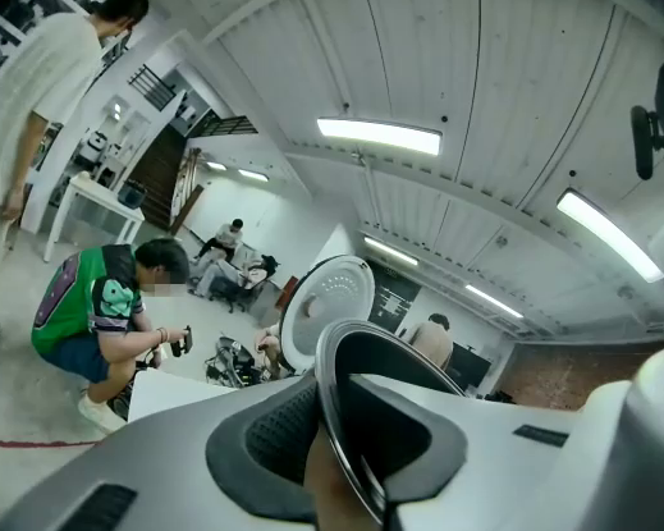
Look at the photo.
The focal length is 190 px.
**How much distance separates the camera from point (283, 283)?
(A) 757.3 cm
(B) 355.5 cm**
B

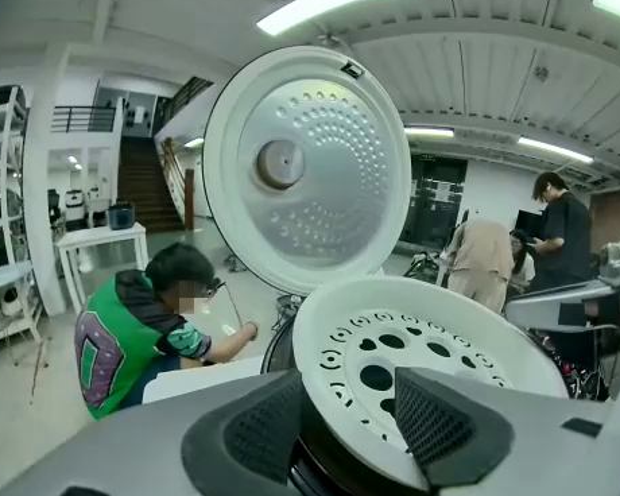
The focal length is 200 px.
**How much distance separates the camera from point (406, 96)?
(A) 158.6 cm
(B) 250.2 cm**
B

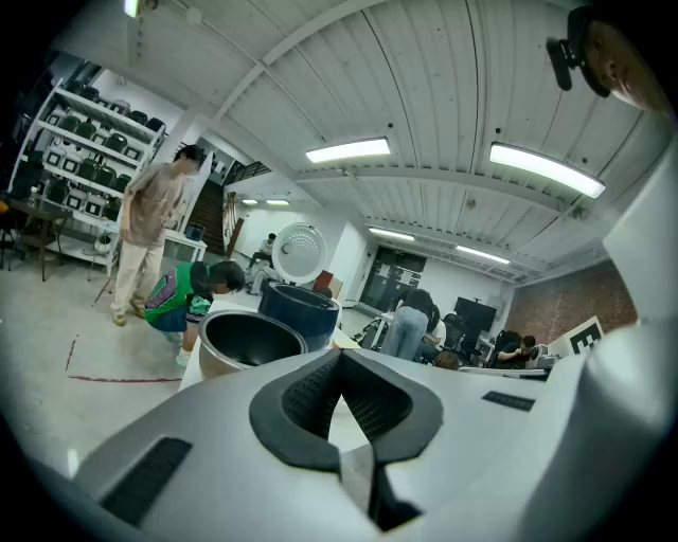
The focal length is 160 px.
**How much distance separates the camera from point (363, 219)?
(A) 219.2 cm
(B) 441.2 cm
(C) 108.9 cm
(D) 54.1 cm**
B

